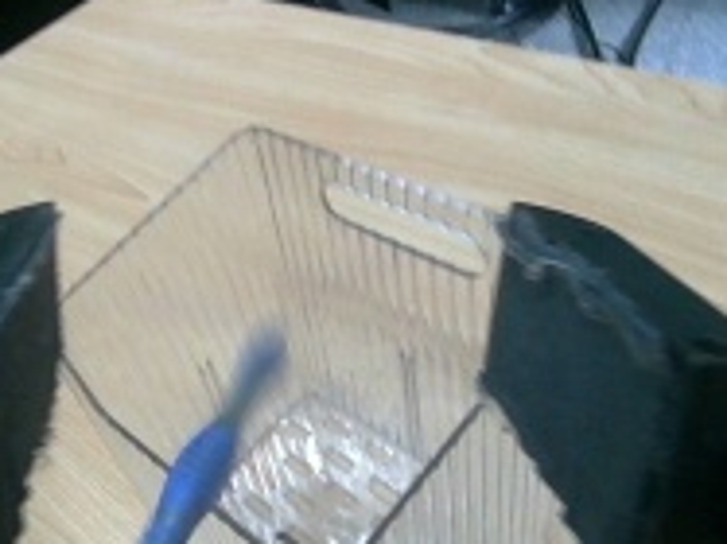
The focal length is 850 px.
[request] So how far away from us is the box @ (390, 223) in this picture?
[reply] 9.4 inches.
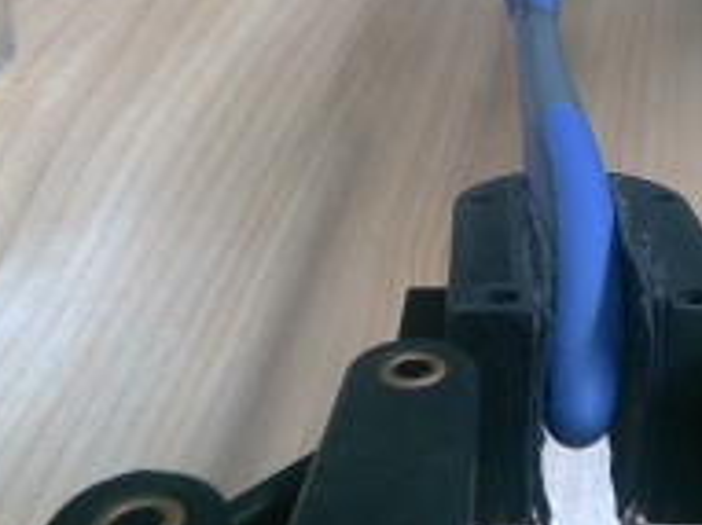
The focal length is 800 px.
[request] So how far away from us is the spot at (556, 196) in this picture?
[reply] 3.6 inches.
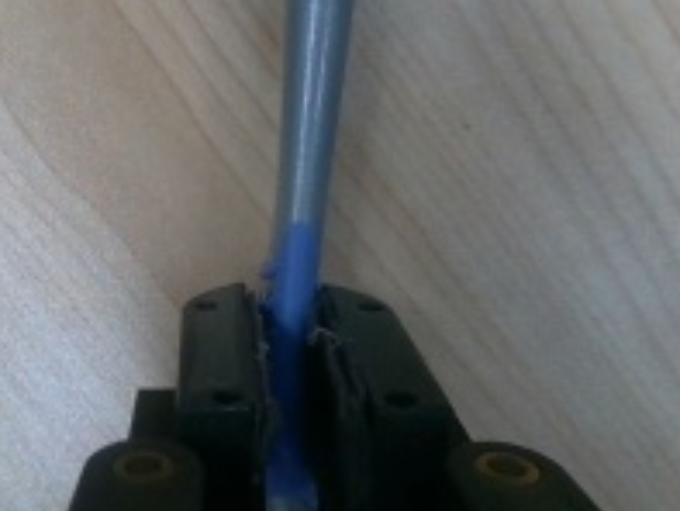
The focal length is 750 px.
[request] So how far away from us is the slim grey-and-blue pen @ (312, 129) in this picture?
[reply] 3.3 inches.
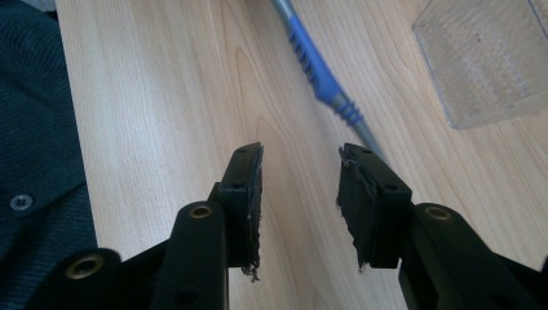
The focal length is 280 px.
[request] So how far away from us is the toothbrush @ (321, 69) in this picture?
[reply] 4.5 inches.
